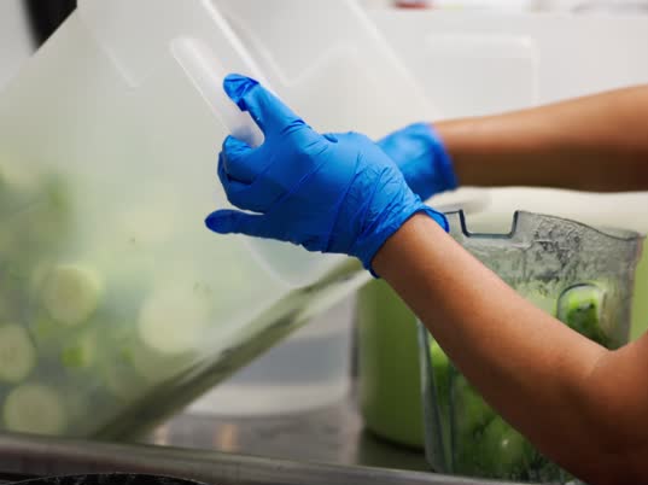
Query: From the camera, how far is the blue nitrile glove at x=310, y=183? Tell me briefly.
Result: About 119 cm from the camera.
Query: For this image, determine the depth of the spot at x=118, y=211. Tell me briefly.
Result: The camera is 128 cm from the spot at x=118, y=211.
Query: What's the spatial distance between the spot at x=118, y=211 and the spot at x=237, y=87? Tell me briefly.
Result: The distance is about 15 cm.
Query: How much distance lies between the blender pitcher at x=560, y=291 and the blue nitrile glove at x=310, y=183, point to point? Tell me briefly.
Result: Best guess: 25 cm.
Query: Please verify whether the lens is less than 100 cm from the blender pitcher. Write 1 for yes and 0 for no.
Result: 0
